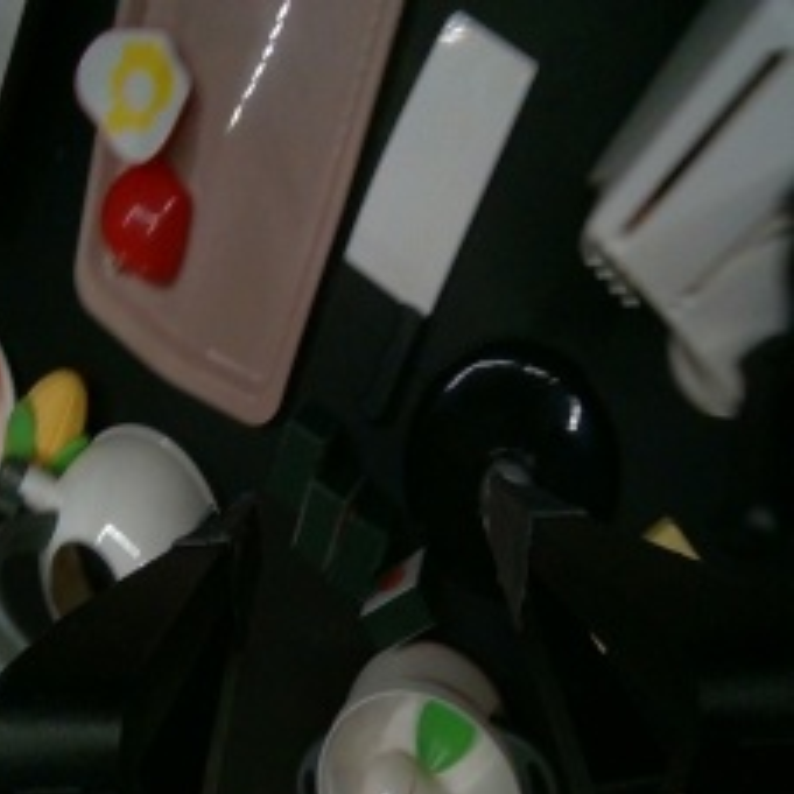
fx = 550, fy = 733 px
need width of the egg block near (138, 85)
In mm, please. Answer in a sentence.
The real width of the egg block near (138, 85) is roughly 55 mm.
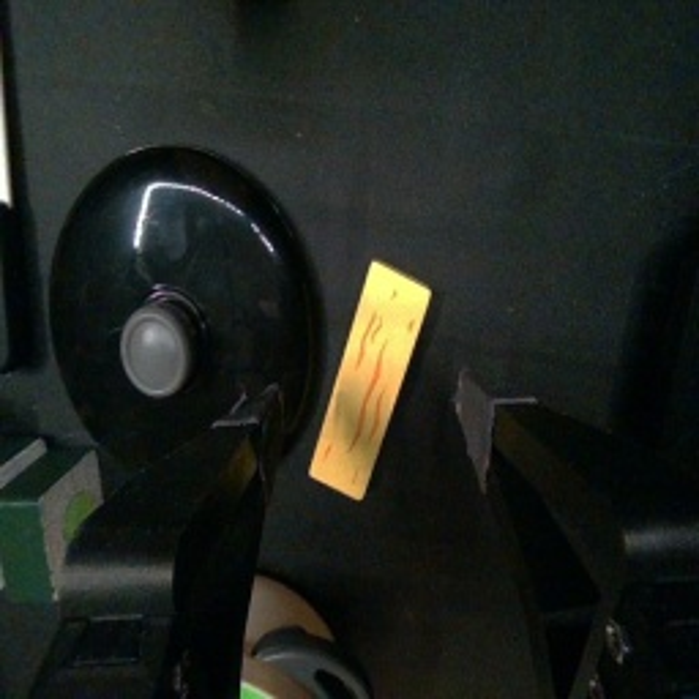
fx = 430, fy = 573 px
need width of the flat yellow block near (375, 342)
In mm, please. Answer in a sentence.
The real width of the flat yellow block near (375, 342) is roughly 25 mm.
